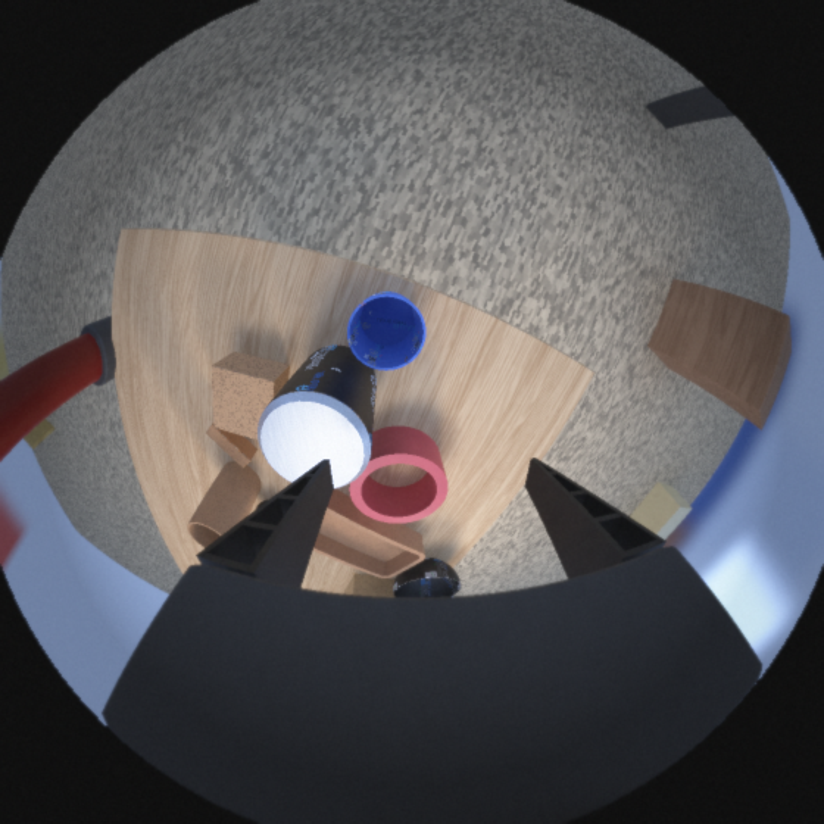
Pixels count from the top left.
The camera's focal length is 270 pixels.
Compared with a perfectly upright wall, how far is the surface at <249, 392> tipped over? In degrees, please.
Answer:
90
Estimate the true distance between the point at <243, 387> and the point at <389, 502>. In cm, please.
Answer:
19.5
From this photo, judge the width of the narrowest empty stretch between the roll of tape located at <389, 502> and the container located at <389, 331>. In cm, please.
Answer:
8.3
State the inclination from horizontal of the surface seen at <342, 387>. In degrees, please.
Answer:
90
